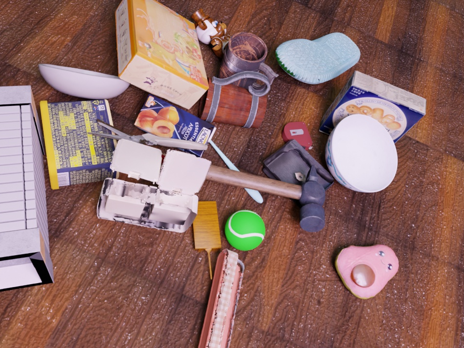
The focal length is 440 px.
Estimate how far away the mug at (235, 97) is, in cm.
80.9
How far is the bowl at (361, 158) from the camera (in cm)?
82.1
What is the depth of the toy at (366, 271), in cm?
74.4
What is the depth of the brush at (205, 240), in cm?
71.8
